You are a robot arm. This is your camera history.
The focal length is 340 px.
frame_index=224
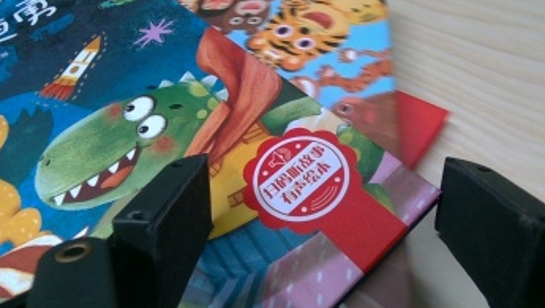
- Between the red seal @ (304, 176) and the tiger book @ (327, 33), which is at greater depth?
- The tiger book.
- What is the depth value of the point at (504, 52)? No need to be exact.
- 162 mm.
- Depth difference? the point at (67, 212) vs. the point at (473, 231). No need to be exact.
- 25 mm.
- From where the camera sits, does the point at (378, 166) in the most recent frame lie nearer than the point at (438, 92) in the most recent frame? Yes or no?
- Yes.
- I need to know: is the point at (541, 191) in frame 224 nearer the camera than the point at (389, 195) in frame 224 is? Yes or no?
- No.
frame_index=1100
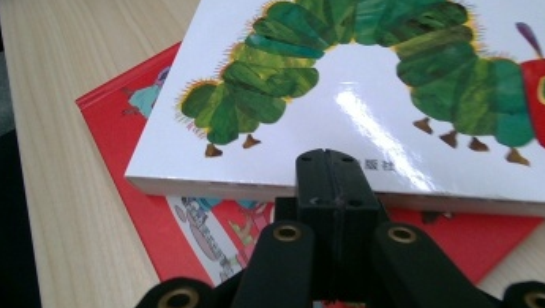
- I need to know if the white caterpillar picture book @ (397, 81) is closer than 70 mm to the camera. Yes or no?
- No.
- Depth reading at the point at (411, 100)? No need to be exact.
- 124 mm.
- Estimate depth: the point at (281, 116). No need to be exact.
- 130 mm.
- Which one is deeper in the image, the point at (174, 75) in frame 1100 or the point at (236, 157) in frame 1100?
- The point at (174, 75) in frame 1100.
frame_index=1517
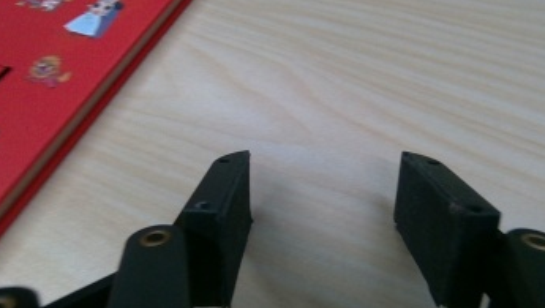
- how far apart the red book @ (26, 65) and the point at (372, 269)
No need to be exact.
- 145 mm.
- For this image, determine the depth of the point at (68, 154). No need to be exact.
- 127 mm.
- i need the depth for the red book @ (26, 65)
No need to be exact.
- 135 mm.
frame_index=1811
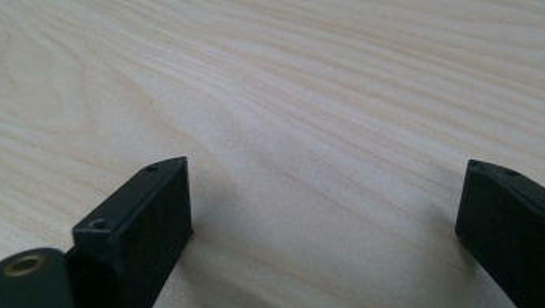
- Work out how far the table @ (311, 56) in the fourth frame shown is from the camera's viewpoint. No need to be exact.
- 135 mm.
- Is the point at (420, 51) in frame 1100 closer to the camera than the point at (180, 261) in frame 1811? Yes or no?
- No.
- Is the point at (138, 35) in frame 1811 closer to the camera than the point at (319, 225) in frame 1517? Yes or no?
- No.
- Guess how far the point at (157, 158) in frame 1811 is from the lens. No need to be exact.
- 115 mm.
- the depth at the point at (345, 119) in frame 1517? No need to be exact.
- 127 mm.
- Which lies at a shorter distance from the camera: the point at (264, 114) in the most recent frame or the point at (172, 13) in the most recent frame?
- The point at (264, 114) in the most recent frame.
